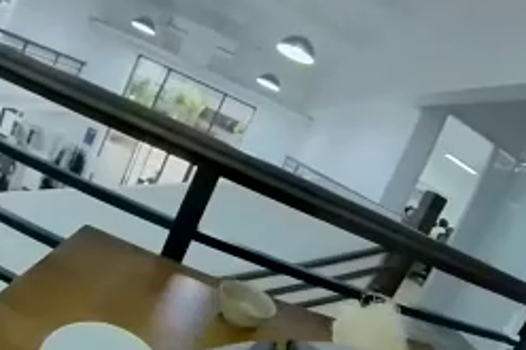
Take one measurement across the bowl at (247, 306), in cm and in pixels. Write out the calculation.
True size ≈ 11.2 cm
Opposite edges: (219, 304), (274, 304)
Size in the image = 274 - 219 = 55 px
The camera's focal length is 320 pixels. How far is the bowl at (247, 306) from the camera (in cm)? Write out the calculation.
Distance = focal length · true size / size in the image = 320 · 11.2 / 55 = 65.2 cm
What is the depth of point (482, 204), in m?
3.895
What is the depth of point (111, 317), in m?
0.447
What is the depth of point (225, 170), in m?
0.753
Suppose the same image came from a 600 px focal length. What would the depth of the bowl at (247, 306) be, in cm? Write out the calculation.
Distance = focal length · true size / size in the image = 600 · 11.2 / 55 = 122.2 cm
